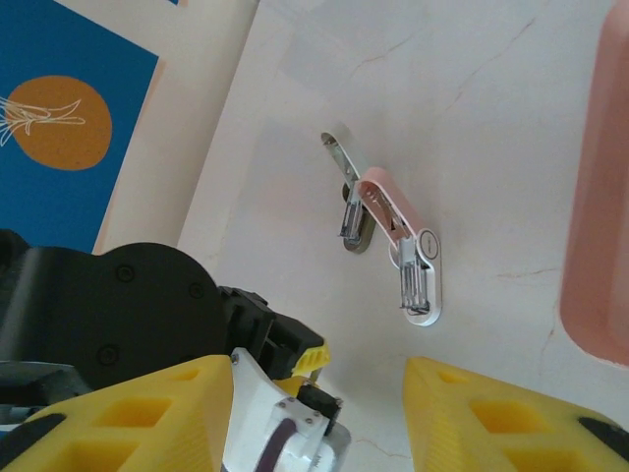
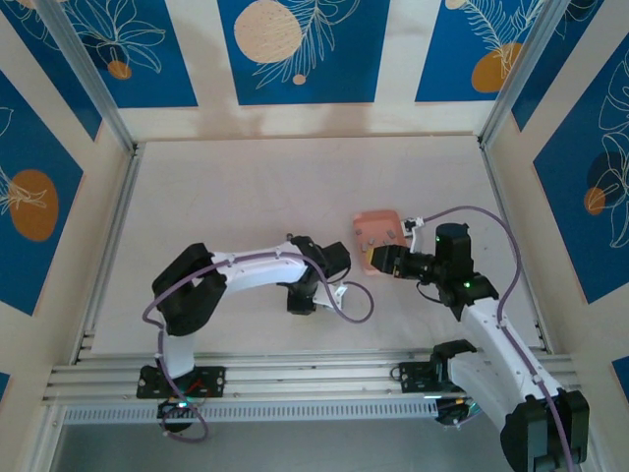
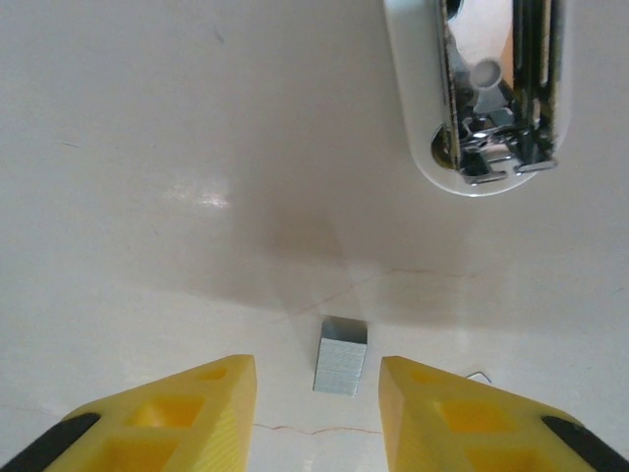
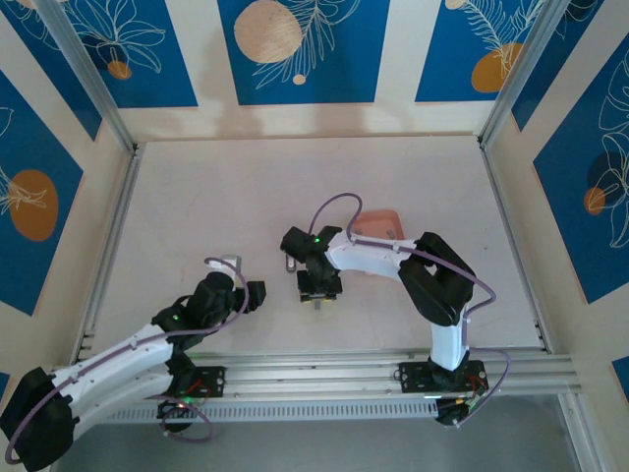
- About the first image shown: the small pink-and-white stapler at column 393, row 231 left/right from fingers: 0.055 m to the right
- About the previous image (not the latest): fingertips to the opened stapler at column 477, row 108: 0.026 m to the right / 0.063 m up / 0.003 m back
